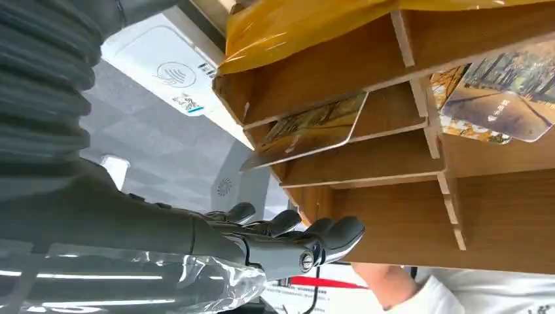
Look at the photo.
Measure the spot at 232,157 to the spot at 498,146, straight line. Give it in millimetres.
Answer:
About 1327 mm
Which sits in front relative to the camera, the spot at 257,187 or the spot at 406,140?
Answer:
The spot at 406,140
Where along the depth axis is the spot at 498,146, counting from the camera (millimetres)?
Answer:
About 171 mm
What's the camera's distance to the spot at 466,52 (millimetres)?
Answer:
About 104 mm
